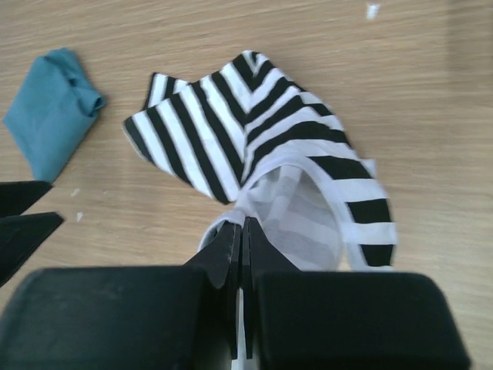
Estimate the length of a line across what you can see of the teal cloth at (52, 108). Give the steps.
Physical size ~ 18.8 cm
Edges: (23, 154), (80, 66)
Size in pixels = sqrt((80 - 23)**2 + (154 - 66)**2) = 105 px
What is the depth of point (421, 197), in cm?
32.9
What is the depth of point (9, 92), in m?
0.59
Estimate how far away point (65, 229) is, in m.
0.53
